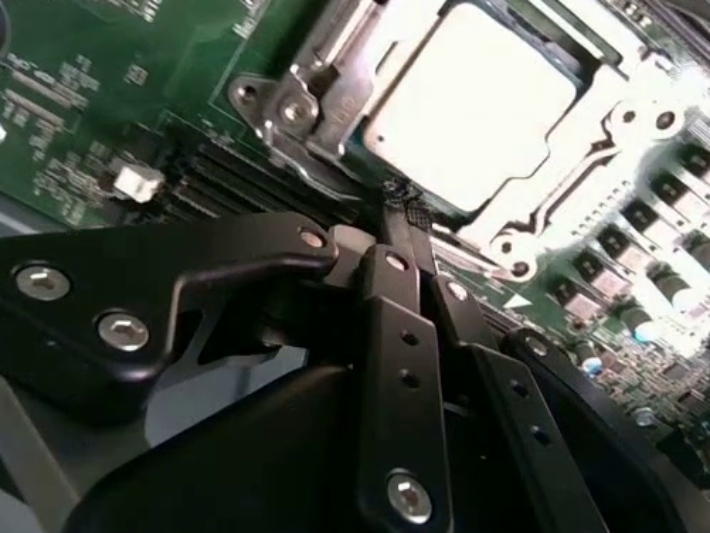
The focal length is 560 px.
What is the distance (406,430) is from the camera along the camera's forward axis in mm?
73

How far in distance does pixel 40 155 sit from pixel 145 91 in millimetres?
36

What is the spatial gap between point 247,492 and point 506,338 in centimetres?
7.2

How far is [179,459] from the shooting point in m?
0.064

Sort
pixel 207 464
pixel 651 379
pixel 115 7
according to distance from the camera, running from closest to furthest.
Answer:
1. pixel 207 464
2. pixel 115 7
3. pixel 651 379

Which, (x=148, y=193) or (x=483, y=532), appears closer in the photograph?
(x=483, y=532)

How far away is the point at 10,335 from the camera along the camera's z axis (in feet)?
0.218

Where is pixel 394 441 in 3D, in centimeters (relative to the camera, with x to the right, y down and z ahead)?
(0.5, 2.2, 7.0)

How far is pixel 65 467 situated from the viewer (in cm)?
6.4

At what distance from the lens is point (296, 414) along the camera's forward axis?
77 mm

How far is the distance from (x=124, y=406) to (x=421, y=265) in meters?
0.077

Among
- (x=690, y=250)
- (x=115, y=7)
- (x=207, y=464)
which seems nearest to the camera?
(x=207, y=464)

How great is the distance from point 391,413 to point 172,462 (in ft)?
0.092

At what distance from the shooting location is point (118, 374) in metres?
0.066

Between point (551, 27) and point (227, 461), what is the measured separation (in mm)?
121

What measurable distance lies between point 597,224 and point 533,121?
4.3 cm

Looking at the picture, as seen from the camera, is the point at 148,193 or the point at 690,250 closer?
the point at 148,193

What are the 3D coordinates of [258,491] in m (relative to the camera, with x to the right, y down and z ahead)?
(-0.011, 0.026, 0.065)

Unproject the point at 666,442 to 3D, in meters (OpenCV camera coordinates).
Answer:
(0.117, 0.066, 0.211)

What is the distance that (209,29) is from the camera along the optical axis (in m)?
0.133

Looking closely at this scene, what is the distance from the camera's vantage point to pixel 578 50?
13.4 centimetres

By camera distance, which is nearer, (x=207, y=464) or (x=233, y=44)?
(x=207, y=464)

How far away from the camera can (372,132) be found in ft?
0.459
